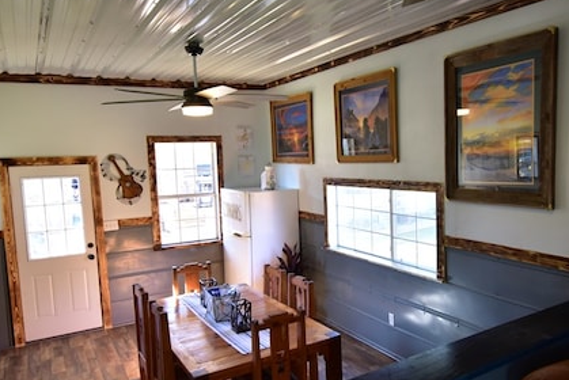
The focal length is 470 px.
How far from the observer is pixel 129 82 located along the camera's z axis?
5.28m

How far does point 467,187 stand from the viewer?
124 inches

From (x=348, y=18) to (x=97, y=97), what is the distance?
317cm

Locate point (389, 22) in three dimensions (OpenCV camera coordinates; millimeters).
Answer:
(723, -1151, 3233)

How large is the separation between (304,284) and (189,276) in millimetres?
1262

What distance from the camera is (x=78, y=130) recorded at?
5171 millimetres

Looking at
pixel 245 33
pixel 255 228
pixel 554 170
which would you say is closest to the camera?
pixel 554 170

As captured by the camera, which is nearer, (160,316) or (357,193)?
(160,316)

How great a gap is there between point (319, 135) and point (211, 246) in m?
1.95

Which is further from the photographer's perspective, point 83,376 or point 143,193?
point 143,193

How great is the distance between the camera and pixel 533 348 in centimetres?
211

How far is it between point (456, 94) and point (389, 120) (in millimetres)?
744

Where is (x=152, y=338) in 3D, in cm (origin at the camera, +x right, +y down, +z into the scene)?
(-84, 96, 312)

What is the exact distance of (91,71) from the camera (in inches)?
191

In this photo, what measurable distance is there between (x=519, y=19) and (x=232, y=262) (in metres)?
3.89

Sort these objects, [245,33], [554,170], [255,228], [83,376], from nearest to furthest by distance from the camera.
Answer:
1. [554,170]
2. [245,33]
3. [83,376]
4. [255,228]

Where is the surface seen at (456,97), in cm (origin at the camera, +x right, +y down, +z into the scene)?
(119, -64, 318)

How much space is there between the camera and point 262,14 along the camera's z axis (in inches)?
119

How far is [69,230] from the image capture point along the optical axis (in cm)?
515

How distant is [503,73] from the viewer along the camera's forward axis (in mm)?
2838

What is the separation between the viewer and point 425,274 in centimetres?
356

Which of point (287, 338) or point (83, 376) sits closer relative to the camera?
point (287, 338)

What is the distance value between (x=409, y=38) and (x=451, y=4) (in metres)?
0.71
